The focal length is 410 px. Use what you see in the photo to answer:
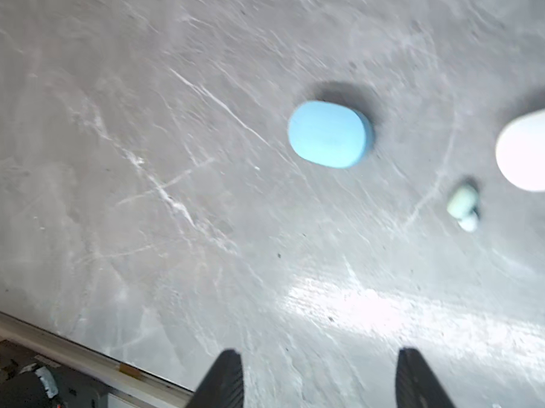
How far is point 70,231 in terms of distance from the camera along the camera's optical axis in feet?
1.60

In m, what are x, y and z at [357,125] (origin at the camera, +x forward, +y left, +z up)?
(0.260, -0.057, 0.050)

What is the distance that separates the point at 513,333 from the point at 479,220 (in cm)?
6.8

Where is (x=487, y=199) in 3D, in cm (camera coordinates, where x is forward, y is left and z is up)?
(24.8, -13.8, 0.3)

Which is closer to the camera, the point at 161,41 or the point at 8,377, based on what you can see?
the point at 161,41

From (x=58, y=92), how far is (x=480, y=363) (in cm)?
47.1

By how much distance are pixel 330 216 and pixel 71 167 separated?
31.1 centimetres

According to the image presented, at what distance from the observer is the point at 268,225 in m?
0.34

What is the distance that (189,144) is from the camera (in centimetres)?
37.6

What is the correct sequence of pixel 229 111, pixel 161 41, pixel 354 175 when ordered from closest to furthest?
pixel 354 175
pixel 229 111
pixel 161 41

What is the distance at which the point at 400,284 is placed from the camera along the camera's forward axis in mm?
289

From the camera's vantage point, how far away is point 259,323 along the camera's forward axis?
1.192 ft

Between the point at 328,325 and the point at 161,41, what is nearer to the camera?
the point at 328,325

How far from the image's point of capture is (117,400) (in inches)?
18.99

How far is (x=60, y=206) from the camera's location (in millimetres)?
491

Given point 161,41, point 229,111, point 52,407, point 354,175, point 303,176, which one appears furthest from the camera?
point 52,407

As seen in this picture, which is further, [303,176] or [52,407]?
[52,407]

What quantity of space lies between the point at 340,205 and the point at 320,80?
0.294 feet

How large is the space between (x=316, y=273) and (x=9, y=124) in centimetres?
43.0

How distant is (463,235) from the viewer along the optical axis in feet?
0.85

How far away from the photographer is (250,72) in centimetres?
32.8

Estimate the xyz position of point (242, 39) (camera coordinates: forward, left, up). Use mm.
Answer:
(327, 24, 129)

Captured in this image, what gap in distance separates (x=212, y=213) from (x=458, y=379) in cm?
22.5
